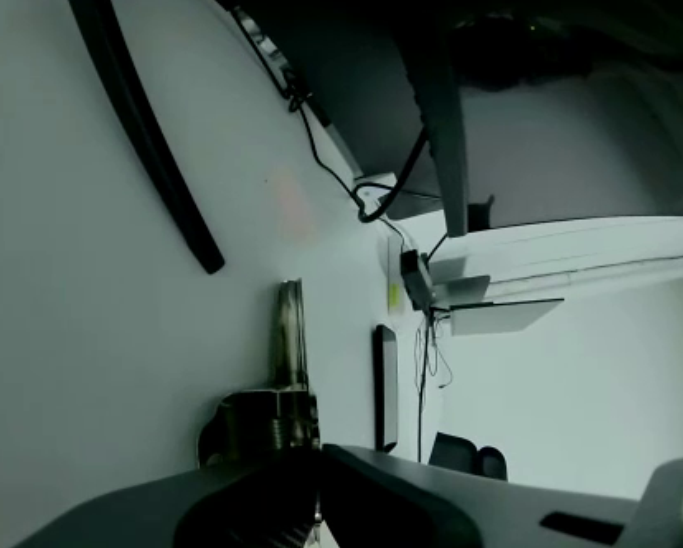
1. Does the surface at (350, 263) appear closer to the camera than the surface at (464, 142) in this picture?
No.
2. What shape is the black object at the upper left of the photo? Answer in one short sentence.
It is a long, narrow, slightly curved bar with a rounded end.
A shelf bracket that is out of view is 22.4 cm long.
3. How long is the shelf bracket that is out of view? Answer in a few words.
22.4 cm long
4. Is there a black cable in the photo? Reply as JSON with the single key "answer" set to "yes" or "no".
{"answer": "yes"}
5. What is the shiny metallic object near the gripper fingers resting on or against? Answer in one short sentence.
It is on the pale tabletop, right next to the gripper fingers.
